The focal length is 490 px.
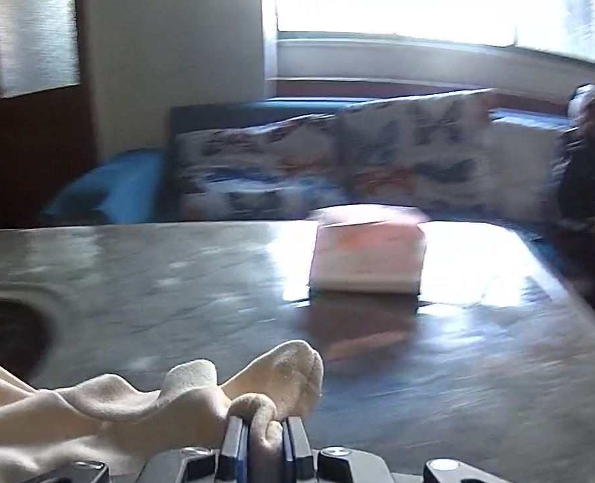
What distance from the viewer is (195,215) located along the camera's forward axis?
1.637 metres

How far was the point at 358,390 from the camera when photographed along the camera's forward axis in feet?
1.052

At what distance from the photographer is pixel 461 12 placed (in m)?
2.552

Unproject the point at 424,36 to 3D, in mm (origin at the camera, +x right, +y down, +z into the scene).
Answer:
(728, -1190, 2600)

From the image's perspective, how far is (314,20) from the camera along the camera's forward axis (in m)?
2.574

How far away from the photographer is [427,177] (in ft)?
5.976

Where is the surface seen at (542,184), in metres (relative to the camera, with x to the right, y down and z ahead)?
(0.989, -0.255, 1.818)

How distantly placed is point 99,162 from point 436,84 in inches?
66.47

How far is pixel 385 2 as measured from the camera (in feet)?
8.336

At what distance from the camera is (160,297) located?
45.6cm

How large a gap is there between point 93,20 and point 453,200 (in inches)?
66.15

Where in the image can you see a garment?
[10, 435]

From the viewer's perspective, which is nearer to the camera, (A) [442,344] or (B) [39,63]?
(A) [442,344]

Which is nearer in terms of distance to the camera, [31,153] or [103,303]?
[103,303]

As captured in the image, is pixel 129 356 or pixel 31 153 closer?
pixel 129 356

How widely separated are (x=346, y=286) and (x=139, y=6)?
1.918 meters

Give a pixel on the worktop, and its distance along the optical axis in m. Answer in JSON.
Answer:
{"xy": [461, 369], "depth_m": 0.343}

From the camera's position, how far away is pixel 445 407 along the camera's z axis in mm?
301

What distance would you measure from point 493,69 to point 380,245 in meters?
2.518
